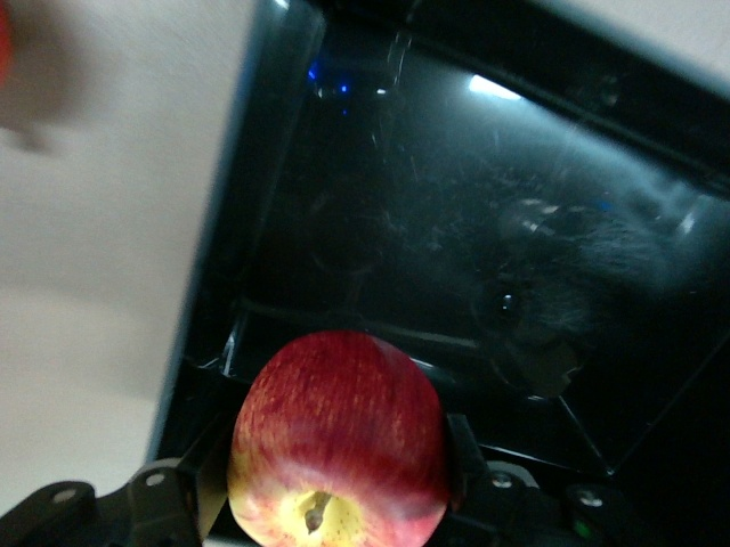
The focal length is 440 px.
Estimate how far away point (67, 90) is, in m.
0.208
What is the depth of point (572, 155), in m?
0.229
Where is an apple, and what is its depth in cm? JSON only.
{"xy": [338, 464], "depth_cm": 11.6}
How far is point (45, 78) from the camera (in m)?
0.205
